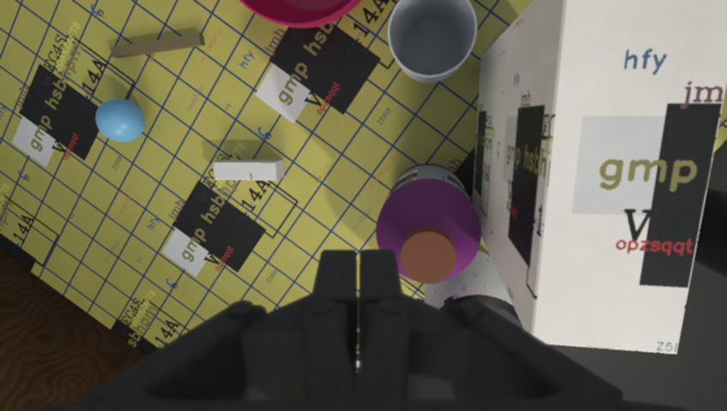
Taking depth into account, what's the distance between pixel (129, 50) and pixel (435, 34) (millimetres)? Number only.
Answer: 280
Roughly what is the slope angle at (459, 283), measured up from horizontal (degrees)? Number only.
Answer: 90
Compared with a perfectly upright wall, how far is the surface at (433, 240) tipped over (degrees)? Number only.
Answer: 90
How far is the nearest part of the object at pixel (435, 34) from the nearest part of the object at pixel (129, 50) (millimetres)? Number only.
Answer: 178
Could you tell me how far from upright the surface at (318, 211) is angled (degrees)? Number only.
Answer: 90
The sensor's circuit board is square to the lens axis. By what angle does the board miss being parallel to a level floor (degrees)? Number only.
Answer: 15
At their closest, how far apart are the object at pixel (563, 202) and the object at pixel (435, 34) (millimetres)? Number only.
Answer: 13
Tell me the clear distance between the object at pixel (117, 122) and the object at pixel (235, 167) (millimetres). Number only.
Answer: 77
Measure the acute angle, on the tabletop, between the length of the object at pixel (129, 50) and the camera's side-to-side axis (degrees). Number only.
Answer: 6
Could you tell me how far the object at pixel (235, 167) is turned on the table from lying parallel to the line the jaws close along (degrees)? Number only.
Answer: 0
